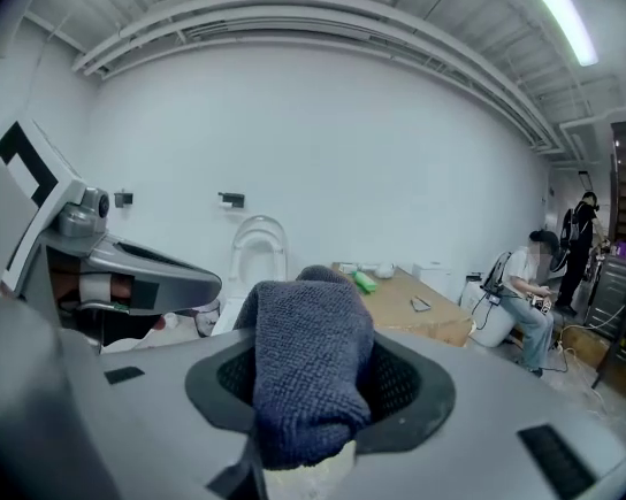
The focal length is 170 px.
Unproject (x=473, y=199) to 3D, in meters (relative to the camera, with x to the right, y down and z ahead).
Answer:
(1.581, -0.480, 1.287)

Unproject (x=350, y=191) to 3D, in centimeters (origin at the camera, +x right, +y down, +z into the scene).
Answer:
(27.3, -43.0, 121.2)

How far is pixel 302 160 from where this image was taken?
114.1 centimetres

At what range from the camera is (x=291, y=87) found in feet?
3.277

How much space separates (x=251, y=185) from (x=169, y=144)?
812 millimetres

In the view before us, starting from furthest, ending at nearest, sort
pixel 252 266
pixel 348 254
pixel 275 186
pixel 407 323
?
pixel 348 254, pixel 275 186, pixel 252 266, pixel 407 323

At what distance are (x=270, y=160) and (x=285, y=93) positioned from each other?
1.792 feet

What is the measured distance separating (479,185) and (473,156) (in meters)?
0.297

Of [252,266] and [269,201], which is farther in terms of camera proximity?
[269,201]

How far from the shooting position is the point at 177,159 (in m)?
1.063

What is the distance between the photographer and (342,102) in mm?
1048

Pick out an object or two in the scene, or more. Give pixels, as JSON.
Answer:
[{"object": "cloth", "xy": [302, 369]}]

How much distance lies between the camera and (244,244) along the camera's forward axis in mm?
998

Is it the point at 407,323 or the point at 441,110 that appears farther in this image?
the point at 441,110

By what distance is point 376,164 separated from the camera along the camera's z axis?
1176 millimetres

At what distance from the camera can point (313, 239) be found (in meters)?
1.278

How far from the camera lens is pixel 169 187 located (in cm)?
111.0

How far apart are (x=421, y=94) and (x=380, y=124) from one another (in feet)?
1.940
